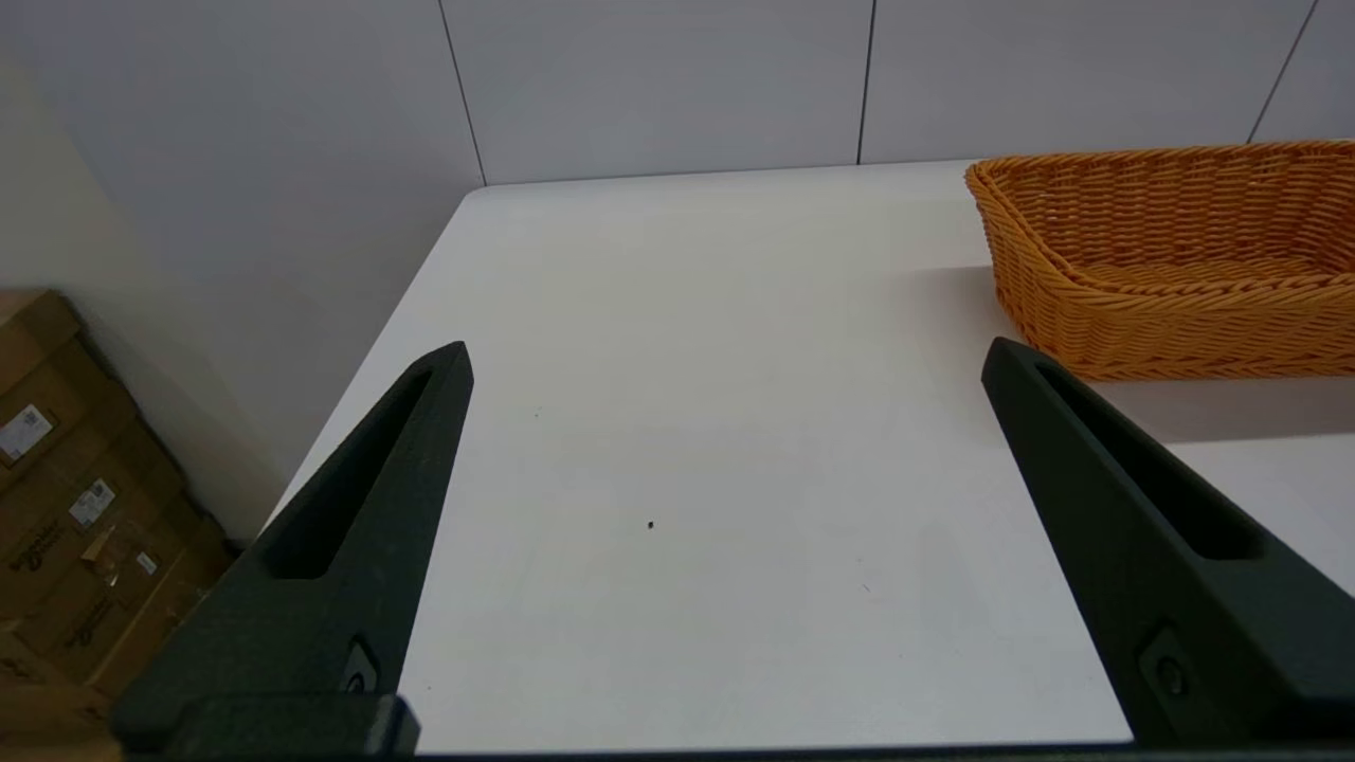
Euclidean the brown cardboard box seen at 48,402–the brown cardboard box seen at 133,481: 163mm
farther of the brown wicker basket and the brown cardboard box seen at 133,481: the brown cardboard box
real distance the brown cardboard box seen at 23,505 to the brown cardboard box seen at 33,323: 205mm
